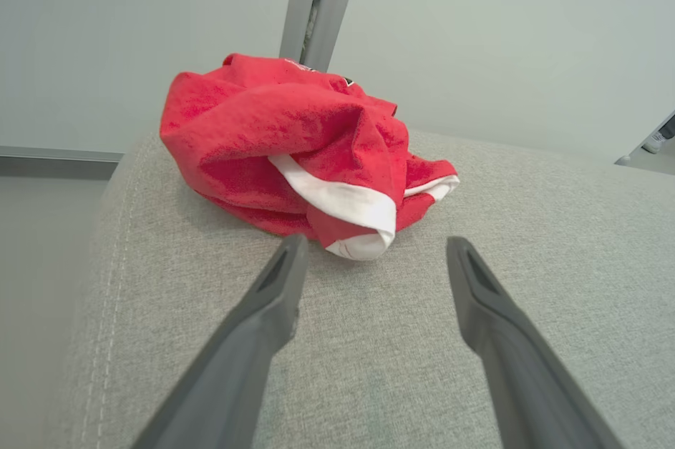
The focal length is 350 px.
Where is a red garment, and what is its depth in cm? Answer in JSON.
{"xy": [285, 143], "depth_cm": 15.7}
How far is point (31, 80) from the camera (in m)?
0.445
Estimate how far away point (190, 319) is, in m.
0.168
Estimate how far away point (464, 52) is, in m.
0.608
